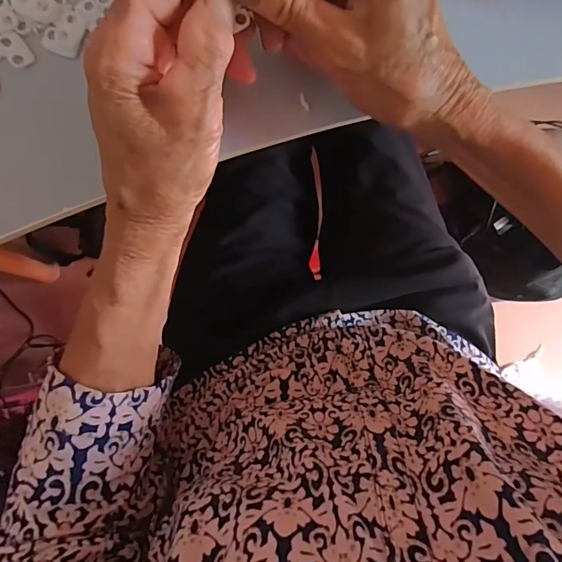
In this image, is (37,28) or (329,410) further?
(329,410)

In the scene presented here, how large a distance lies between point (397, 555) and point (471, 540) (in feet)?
0.112

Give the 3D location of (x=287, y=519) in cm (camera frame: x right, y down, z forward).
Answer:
(0.4, 10.9, 21.4)

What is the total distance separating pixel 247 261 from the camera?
42.4cm

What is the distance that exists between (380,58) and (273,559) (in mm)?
217

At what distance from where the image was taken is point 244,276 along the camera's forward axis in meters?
0.422

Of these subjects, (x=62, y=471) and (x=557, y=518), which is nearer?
(x=557, y=518)

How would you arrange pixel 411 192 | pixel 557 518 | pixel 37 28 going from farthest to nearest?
pixel 411 192, pixel 37 28, pixel 557 518

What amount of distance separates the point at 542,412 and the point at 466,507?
11.4cm

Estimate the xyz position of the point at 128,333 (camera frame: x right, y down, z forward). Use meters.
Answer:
(-0.079, 0.026, 0.240)

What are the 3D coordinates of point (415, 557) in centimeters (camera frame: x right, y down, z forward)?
(5.5, 11.0, 18.3)

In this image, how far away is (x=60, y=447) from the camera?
0.824 ft

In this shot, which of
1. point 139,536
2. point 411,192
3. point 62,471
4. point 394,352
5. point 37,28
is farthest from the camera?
point 411,192

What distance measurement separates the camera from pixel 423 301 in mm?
409

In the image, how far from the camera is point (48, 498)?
10.18 inches

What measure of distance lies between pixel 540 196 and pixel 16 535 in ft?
1.083

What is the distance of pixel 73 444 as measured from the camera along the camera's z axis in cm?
25.2

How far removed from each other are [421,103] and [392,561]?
18.9 centimetres

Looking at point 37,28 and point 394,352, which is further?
point 394,352

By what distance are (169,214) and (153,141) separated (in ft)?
0.115

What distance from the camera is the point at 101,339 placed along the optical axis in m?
0.235

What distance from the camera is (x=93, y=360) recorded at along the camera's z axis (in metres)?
0.240

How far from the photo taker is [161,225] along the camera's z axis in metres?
0.207
